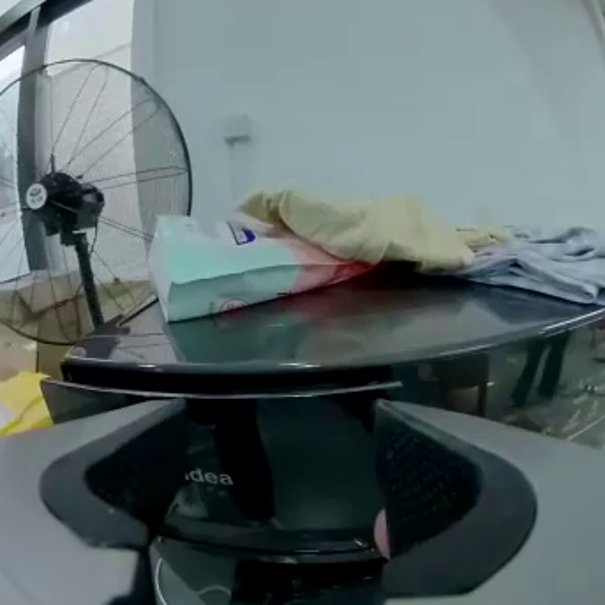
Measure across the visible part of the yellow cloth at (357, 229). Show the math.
Physical size ≈ 4.7 cm
Endpoints: (354, 258), (361, 202)
Apparent size = √((361 - 354)² + (258 - 202)²) = 56 px
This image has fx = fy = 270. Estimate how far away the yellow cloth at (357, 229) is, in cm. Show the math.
Distance = focal length × physical size / apparent size = 270 × 4.7 / 56 = 22.7 cm
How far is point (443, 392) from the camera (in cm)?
11.3
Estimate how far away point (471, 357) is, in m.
0.11
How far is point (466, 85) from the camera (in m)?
0.72
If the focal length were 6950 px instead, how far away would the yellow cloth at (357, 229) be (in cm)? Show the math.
Distance = focal length × physical size / apparent size = 6950 × 4.7 / 56 = 583.3 cm
